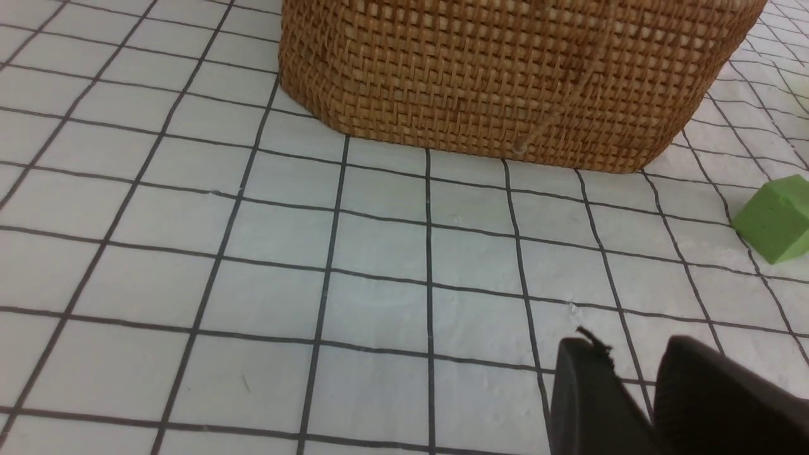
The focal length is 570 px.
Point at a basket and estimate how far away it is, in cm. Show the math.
Pixel: (505, 75)
Endpoints: (280, 86), (710, 86)
Span in pixels = 710 − 280 = 430 px
Real span ≈ 25.4 cm
Depth = focal length × real span ÷ span in pixels = 570 × 25.4 ÷ 430 = 33.7 cm
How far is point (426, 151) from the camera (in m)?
0.339
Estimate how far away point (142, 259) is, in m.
0.243
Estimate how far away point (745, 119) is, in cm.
45.0
